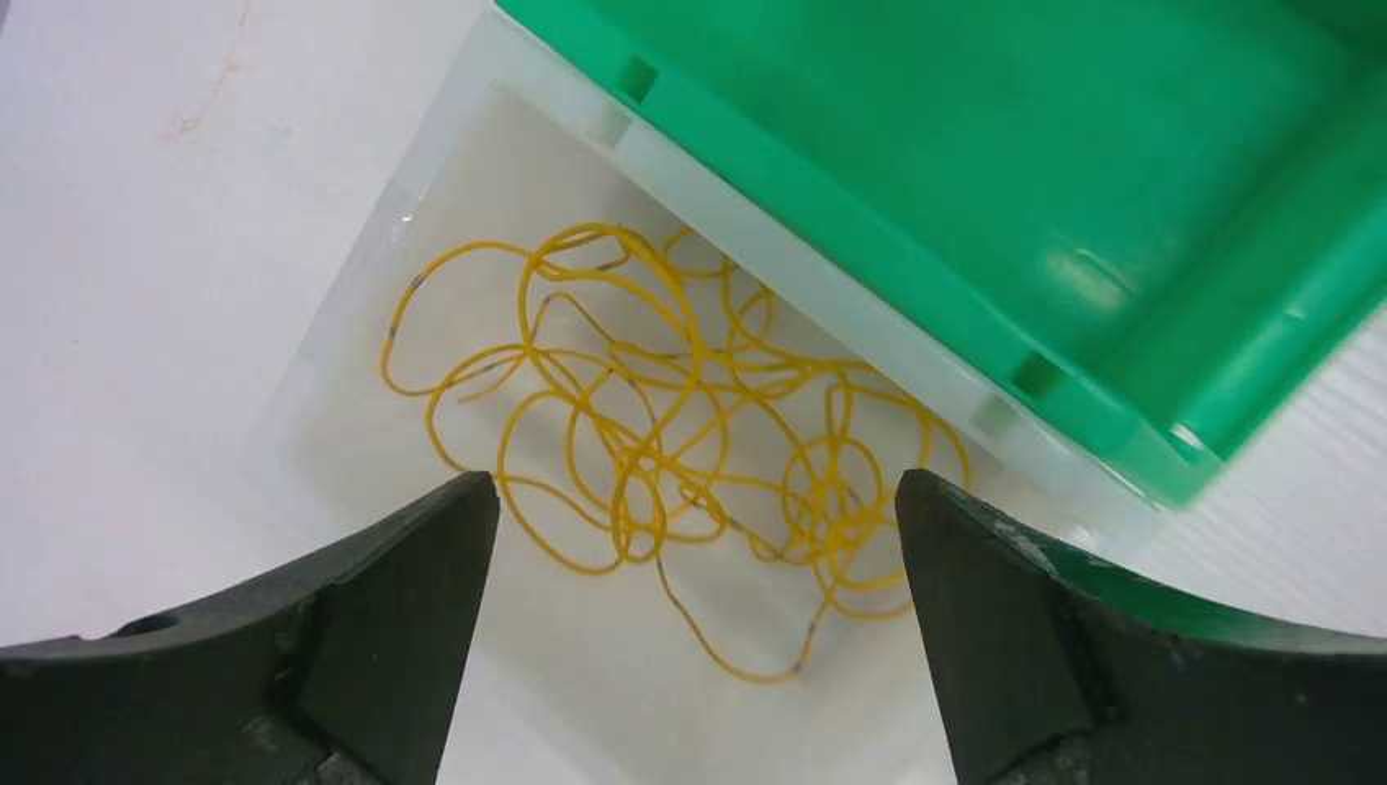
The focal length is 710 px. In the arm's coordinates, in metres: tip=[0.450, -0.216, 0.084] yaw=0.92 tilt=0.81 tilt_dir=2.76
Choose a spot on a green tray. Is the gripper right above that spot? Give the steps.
Green tray: pixel (1081, 170)
Going straight down, the gripper lands at: (755, 433)
Error right in the picture ≈ 0.086 m
Error up in the picture ≈ 0.072 m
Picture right, in the arm's axes = (cos(yaw), sin(yaw)) = (cos(0.92), sin(0.92)) = (0.606, 0.796)
Picture up, in the arm's axes = (-sin(yaw), cos(yaw)) = (-0.796, 0.606)
Move = error right × picture right + error up × picture up = 0.086 × (0.606, 0.796) + 0.072 × (-0.796, 0.606) = (-0.005, 0.112) m
Goal = tip + move = (0.450, -0.216) + (-0.005, 0.112) = (0.445, -0.104) m
Distance to move = √((-0.005)² + 0.112²) = 0.112 m
Lined up (within 0.02 m)? 0.112 ≥ 0.02, so no
